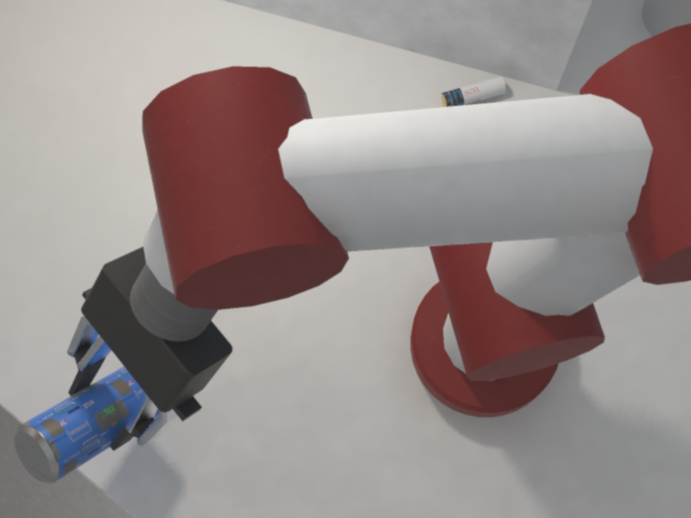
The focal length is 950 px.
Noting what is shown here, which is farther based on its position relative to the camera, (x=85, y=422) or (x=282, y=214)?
(x=85, y=422)

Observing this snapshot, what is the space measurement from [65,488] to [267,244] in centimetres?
112.9

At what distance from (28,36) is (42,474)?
0.51m

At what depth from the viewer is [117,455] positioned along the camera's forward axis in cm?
88.7

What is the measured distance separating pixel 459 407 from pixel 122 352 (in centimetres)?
32.4

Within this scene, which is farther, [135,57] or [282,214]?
[135,57]

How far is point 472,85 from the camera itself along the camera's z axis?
3.219 feet

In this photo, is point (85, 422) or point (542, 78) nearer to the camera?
point (85, 422)

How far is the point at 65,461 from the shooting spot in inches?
29.20

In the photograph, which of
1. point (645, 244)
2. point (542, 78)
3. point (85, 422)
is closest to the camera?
point (645, 244)

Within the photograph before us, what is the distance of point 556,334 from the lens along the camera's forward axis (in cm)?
66.2

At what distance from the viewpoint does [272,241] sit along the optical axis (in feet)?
1.72

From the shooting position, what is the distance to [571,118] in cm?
52.4

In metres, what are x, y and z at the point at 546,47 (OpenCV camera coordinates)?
(0.197, -0.207, 0.929)

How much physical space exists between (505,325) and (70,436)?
1.150 feet

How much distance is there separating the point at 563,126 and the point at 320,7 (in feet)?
1.72

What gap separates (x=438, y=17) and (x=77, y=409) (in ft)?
1.66

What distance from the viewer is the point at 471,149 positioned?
527mm

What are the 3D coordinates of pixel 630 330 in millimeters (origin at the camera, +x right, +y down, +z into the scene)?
(274, 69, 915)

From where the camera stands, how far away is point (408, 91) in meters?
1.00

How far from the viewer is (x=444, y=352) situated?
0.88 meters

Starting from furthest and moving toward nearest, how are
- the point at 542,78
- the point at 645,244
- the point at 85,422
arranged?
the point at 542,78 → the point at 85,422 → the point at 645,244

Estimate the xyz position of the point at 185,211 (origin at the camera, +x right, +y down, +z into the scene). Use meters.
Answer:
(-0.091, -0.027, 0.540)
